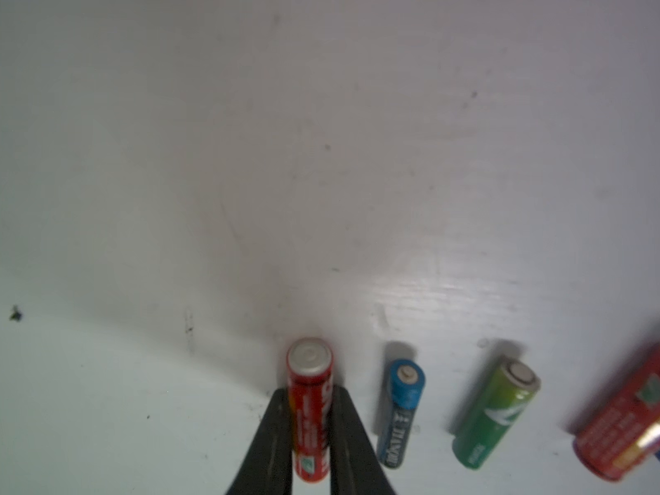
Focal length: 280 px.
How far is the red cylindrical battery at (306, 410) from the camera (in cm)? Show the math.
Actual span ≈ 1.1 cm
Edges: (291, 410), (328, 410)
Span in pixels = 328 - 291 = 37 px
Depth = focal length * actual span / span in pixels = 280 * 1.1 / 37 = 8.3 cm
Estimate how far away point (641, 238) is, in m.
0.06
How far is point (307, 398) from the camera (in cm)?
7.9
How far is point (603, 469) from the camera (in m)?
0.09
